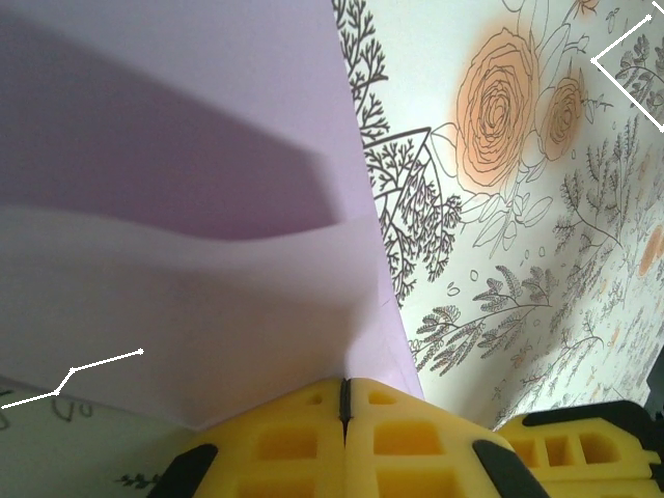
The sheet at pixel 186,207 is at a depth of 6 centimetres.
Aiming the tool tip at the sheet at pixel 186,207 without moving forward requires 2 centimetres to the left and 5 centimetres up.
